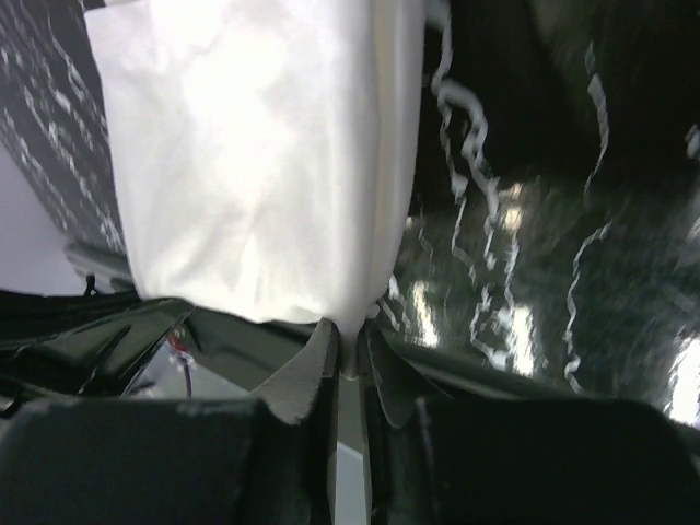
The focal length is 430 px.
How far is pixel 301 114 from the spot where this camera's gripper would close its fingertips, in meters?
0.083

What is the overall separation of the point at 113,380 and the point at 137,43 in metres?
0.192

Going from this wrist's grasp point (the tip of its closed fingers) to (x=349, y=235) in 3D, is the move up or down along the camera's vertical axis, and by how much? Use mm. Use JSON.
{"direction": "up", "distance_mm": 29}

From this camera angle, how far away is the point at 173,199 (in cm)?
22.9

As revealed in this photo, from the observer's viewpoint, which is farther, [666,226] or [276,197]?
[276,197]

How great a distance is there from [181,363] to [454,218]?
541mm

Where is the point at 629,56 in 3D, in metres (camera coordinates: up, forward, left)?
(0.062, 0.124, -0.080)

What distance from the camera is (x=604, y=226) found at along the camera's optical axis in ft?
0.505

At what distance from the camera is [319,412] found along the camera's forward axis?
0.245 feet

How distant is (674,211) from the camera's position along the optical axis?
137 millimetres

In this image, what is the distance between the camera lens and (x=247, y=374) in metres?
0.469

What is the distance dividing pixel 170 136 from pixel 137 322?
111 mm

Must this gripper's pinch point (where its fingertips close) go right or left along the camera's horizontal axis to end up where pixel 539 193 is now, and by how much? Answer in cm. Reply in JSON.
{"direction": "right", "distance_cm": 7.2}

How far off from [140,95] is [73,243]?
62.6 centimetres

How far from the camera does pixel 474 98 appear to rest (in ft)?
0.520

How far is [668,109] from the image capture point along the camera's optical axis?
125 millimetres

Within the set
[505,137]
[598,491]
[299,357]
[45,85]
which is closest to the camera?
[598,491]

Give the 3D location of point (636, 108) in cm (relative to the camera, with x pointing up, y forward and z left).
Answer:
(4.8, 12.9, -8.6)

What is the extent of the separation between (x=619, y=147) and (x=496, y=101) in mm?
44

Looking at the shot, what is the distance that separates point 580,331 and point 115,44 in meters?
0.256

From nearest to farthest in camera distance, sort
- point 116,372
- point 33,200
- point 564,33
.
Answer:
1. point 564,33
2. point 116,372
3. point 33,200

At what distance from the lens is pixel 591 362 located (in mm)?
188

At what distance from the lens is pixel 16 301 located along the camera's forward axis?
0.790ft

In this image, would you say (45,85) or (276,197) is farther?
(45,85)

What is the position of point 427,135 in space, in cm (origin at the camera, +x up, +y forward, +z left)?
(5.5, 17.9, -3.0)

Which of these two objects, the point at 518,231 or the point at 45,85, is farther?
the point at 45,85

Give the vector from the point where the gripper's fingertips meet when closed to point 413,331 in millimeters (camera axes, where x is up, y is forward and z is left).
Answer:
(-19, 105, -37)
